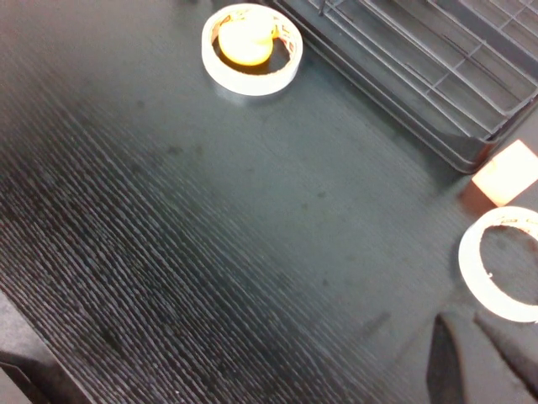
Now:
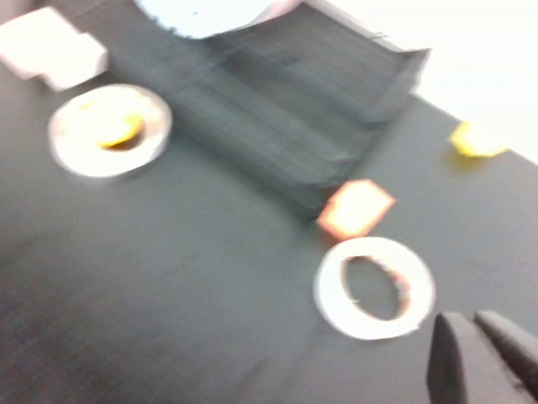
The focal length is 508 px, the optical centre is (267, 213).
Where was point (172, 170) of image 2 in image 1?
[306, 100]
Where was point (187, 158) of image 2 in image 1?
[324, 89]
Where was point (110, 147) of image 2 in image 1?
[247, 67]
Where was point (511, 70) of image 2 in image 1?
out of view
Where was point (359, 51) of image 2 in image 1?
out of view
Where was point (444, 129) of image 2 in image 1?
out of view
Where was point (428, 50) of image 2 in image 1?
out of view
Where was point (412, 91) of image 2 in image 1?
out of view
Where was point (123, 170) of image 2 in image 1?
[257, 93]
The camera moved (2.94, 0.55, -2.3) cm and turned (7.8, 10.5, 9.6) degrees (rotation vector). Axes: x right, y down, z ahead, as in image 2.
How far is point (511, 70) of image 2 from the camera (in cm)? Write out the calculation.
Match in image 1: out of view, so can't triangulate
Depth ≈ 61.8 cm
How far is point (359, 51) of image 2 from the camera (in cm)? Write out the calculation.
Match in image 1: out of view, so can't triangulate
Depth ≈ 64.3 cm
